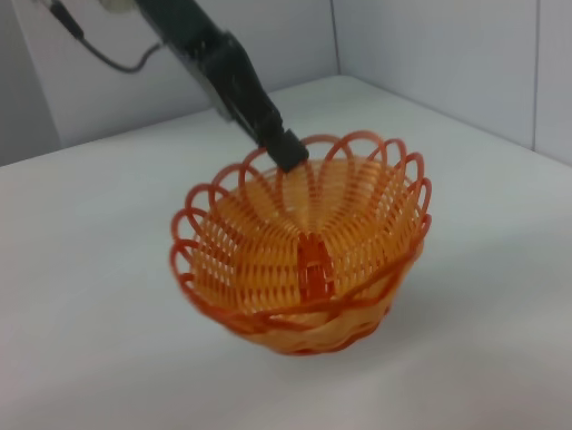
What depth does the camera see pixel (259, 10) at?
0.915 m
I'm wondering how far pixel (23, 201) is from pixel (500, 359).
0.545 m
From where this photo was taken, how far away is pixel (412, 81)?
0.812 m
